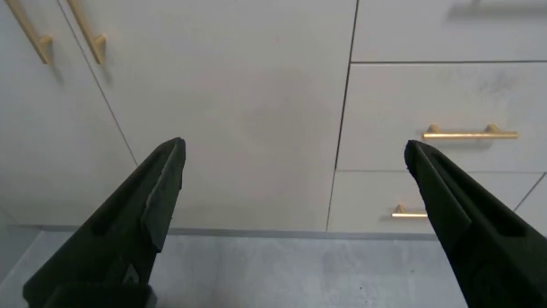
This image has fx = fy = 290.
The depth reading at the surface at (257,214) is 75.4 cm.
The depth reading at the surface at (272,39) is 42.4 cm.
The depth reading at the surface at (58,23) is 44.6 cm.
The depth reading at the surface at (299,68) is 45.1 cm.
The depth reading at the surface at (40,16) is 44.2 cm.
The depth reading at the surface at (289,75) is 46.2 cm.
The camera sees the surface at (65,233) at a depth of 84.6 cm.
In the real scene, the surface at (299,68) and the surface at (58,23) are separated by 37.4 cm, point to point.
